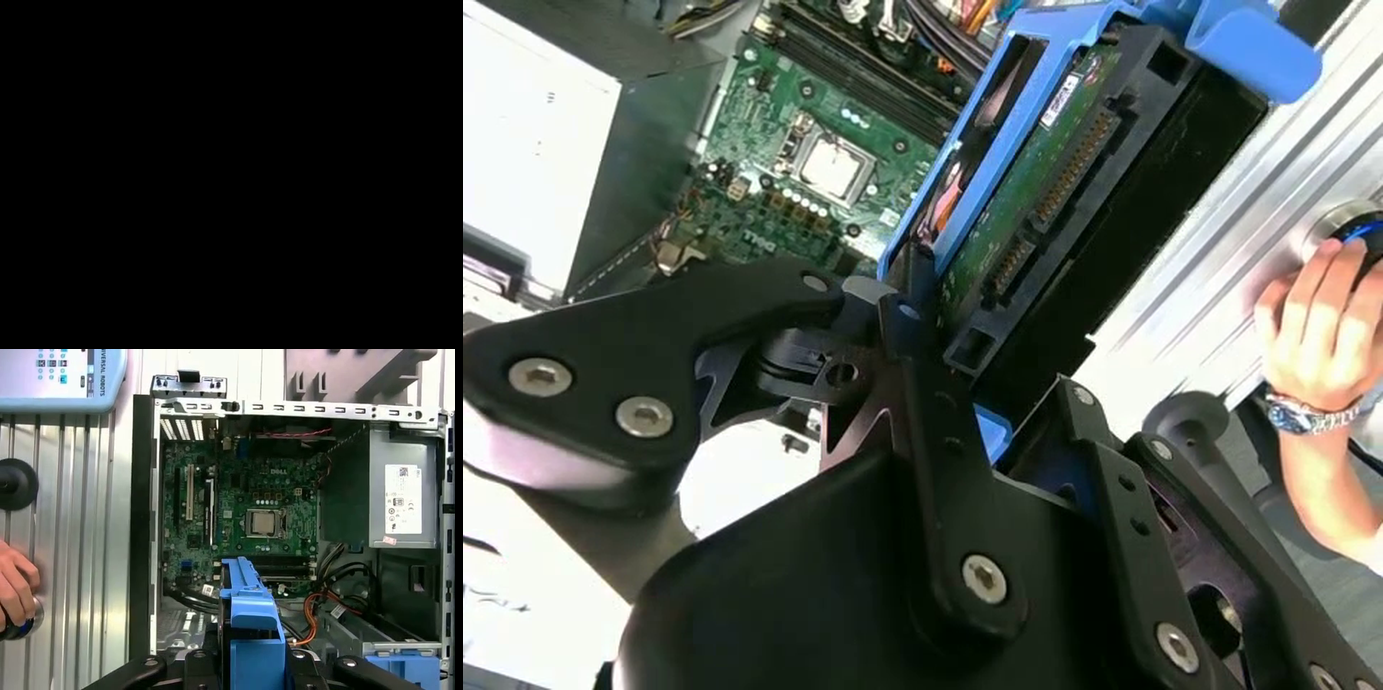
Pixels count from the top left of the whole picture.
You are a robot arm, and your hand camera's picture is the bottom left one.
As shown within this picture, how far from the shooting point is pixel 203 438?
1.392 ft

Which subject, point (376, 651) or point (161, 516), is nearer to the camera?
point (376, 651)

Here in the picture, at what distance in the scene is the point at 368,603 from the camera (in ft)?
1.487

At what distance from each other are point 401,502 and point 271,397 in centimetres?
27.1

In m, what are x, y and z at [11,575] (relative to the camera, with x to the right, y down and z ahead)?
(-0.312, 0.076, 0.401)

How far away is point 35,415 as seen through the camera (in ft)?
1.476

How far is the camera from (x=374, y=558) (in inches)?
18.26

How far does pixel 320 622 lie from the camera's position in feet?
1.371

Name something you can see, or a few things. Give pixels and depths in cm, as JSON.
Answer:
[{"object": "motherboard", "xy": [248, 513], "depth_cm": 44.1}, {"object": "blue carrier", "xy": [248, 622], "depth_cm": 10.8}]

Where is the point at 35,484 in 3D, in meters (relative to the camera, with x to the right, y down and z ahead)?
(-0.309, -0.062, 0.446)

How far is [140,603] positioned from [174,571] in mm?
156

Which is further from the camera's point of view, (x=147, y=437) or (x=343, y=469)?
(x=343, y=469)

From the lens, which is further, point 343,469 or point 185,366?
point 185,366

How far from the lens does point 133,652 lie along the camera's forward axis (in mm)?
282

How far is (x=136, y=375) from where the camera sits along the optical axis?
457mm

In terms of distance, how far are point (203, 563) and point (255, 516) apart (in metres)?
0.109

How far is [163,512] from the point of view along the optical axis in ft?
1.445

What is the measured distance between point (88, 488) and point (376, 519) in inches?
16.52
